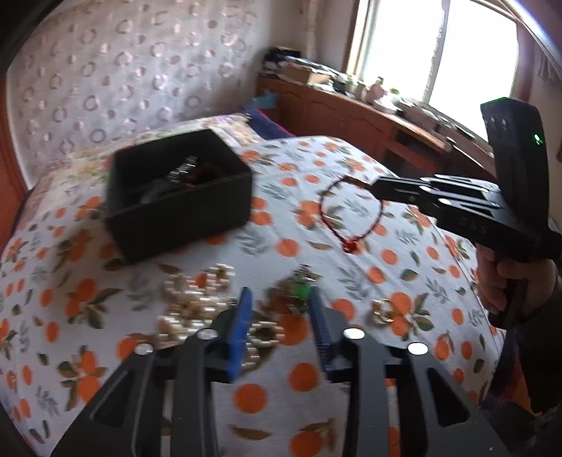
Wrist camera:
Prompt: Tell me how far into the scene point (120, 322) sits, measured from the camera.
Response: 122 mm

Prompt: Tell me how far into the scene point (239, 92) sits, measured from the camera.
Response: 1749 mm

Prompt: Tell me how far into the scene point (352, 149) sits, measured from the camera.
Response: 387 mm

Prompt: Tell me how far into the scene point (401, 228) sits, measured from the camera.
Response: 242 mm

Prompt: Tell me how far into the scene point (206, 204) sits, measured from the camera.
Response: 161 mm

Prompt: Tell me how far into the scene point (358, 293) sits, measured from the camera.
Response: 172 mm

